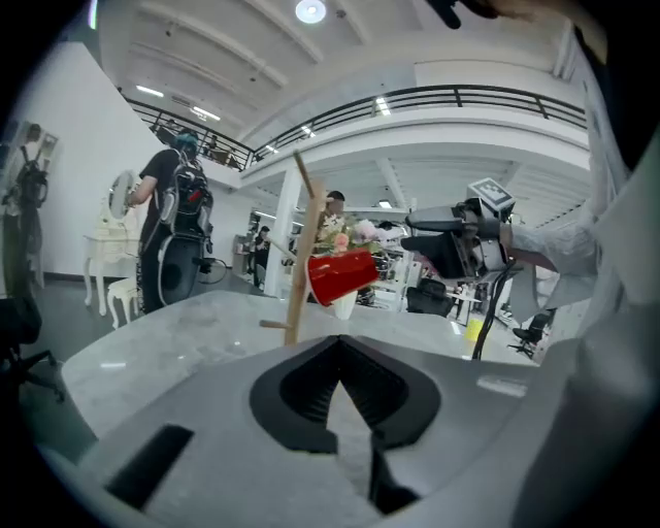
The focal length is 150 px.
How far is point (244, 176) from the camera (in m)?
3.642
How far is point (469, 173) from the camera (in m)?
1.825
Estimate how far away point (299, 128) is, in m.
2.883
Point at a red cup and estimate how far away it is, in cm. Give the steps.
Pixel: (335, 275)
Endpoints: (337, 255), (348, 293)
Size in the image = √((348 − 337)² + (293 − 255)²) = 40 px
True size ≈ 4.9 cm
Distance from the camera = focal length × true size ÷ size in the image = 150 × 4.9 ÷ 40 = 18.4 cm
